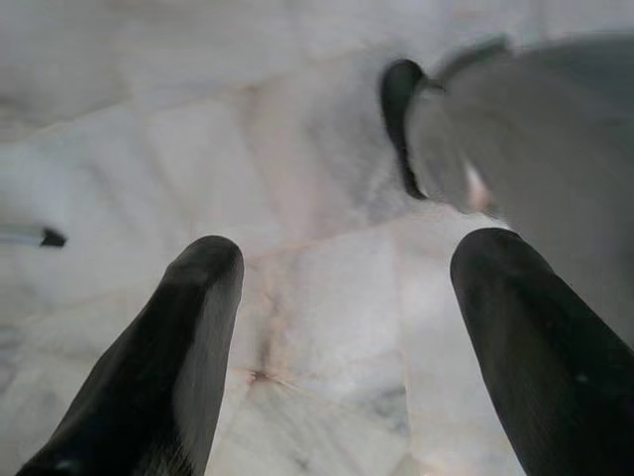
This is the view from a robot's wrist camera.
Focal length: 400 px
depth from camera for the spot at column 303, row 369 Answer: Roughly 666 mm from the viewpoint.
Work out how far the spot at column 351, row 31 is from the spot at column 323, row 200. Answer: Around 227 mm, point to point.
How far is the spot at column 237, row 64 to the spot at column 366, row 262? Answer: 333 mm or so.
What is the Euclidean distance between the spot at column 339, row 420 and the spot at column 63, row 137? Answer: I get 634 mm.
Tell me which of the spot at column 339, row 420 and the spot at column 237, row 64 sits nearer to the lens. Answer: That's the spot at column 237, row 64.
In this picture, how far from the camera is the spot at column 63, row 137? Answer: Depth: 579 mm.
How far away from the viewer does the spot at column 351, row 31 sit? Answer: Looks like 508 mm.
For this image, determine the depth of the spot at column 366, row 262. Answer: Looks like 604 mm.
